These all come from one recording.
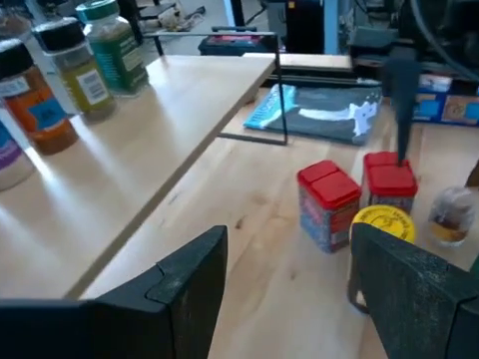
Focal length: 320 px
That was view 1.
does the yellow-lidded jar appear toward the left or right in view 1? right
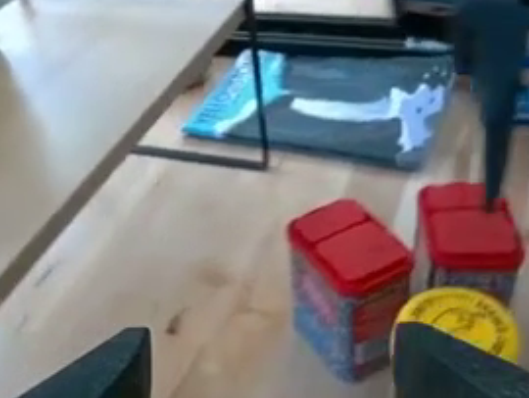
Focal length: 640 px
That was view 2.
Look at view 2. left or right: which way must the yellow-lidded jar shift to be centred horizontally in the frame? left
